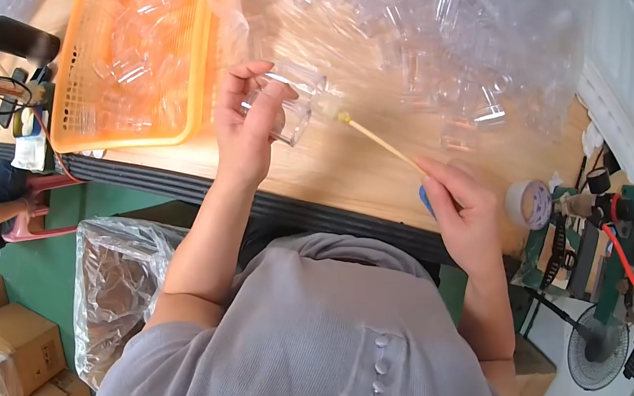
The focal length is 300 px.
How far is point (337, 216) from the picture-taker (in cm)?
45.9

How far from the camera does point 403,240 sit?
457 mm

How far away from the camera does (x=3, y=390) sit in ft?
2.366

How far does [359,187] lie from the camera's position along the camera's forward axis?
466 mm

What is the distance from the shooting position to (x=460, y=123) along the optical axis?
18.08 inches

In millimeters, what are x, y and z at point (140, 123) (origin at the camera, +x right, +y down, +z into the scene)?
(-301, -139, 449)

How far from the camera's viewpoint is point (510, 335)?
301 mm

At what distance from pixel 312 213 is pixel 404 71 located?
10.72 inches

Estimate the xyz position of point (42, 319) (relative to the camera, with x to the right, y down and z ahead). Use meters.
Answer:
(-1.983, 0.872, 1.360)

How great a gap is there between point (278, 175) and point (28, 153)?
55.1 cm

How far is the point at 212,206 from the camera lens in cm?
29.5

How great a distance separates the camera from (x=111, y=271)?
66.2cm

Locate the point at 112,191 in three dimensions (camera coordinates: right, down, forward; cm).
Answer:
(-94.1, -5.0, 115.9)

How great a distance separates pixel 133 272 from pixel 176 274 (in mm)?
546

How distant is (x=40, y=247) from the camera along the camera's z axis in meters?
1.269

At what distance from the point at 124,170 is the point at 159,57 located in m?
0.220
